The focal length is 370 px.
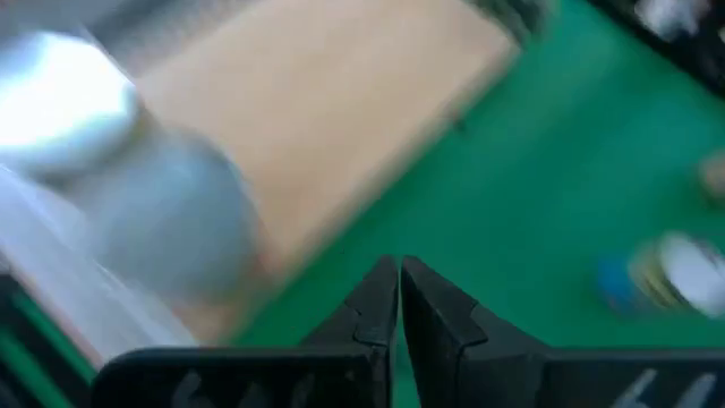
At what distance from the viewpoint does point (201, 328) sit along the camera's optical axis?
0.723 feet

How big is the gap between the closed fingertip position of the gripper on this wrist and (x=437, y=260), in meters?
0.31

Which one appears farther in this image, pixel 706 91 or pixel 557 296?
pixel 706 91

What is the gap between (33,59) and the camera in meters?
0.16

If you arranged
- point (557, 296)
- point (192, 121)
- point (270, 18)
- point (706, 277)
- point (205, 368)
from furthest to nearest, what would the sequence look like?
point (557, 296), point (706, 277), point (270, 18), point (192, 121), point (205, 368)

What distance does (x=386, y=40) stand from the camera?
31.1 centimetres

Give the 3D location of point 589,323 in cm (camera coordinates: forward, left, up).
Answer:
(40.3, -24.8, -12.8)

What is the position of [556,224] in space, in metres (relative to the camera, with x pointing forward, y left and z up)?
(0.440, -0.230, -0.021)

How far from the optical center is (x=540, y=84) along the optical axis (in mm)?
515

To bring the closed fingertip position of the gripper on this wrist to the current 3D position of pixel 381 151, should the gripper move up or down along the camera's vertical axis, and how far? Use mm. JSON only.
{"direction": "up", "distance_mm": 61}

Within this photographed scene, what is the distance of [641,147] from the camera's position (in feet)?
1.65

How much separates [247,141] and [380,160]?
97mm

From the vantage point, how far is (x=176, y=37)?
28.6cm

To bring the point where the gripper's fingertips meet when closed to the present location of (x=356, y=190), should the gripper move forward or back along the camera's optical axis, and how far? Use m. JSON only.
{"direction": "forward", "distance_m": 0.154}

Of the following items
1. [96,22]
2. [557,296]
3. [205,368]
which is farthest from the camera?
[96,22]

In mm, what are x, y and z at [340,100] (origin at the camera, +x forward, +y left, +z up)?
(286, 20, 84)

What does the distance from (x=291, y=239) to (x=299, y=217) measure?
0.055 ft

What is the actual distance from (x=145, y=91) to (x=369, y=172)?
176 mm

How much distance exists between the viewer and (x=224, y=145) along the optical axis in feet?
0.86

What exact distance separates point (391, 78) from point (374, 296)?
0.26m

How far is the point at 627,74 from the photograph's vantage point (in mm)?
544

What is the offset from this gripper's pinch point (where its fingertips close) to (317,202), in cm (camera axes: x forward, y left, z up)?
(14.8, 4.4, 2.3)

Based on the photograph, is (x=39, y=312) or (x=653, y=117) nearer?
(x=39, y=312)

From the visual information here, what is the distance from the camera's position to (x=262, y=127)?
270 mm

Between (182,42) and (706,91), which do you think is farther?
(706,91)

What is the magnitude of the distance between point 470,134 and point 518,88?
0.11 meters

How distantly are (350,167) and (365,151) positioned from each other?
17 millimetres
